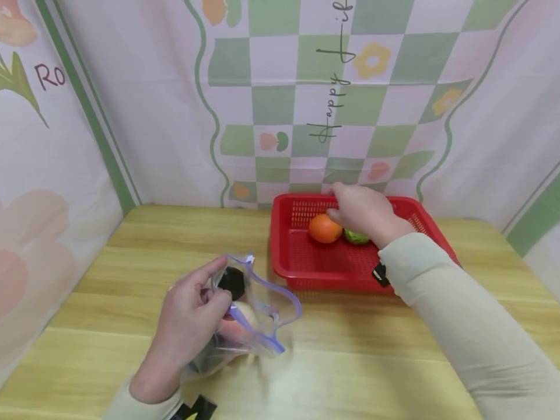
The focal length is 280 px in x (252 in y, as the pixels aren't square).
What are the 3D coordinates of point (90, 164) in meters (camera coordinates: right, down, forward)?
(-0.398, -0.106, 0.559)

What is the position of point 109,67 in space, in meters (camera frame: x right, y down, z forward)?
(-0.329, -0.307, 0.515)

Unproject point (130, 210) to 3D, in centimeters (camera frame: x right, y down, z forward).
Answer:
(-43.2, 0.1, 77.9)

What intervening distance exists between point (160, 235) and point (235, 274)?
327 mm

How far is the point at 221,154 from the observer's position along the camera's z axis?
0.663 m

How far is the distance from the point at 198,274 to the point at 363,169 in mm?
488

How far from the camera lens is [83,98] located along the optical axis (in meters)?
0.561

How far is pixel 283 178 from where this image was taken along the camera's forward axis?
2.333ft

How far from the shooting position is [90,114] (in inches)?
22.54

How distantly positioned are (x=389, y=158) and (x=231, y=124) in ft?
1.212

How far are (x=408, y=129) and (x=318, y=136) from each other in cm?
18.1

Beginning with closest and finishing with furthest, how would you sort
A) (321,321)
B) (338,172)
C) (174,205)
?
(321,321)
(338,172)
(174,205)

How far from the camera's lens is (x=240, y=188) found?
0.751 meters

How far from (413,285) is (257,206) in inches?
20.40

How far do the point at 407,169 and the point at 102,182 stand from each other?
71.9cm

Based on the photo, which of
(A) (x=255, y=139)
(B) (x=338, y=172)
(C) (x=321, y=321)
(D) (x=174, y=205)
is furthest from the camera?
(D) (x=174, y=205)

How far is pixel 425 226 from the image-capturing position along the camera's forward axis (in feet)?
2.060

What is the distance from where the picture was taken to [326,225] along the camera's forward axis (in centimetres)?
65.6

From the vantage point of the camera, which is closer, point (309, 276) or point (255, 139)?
point (309, 276)

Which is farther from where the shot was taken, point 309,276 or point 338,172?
point 338,172

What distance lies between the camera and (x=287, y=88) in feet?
1.777

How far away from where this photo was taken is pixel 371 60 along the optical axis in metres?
0.492

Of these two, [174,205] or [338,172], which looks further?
[174,205]
